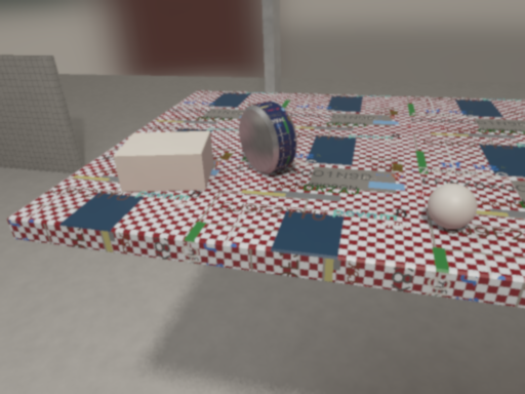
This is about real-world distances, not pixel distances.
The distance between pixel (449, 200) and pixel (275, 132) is 19.5 centimetres.
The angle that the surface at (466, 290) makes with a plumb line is 0°.
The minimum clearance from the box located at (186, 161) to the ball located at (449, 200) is 24.1 centimetres.
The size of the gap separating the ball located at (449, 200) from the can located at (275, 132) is 15.9 centimetres.
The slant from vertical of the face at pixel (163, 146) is 90°.
